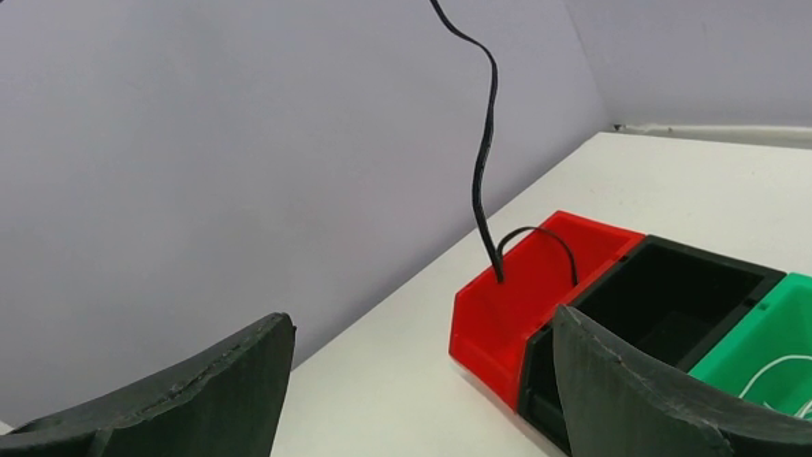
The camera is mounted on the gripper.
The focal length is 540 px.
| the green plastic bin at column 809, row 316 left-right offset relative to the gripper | right: 23.7 centimetres |
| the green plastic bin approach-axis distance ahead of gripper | 10.2 centimetres |
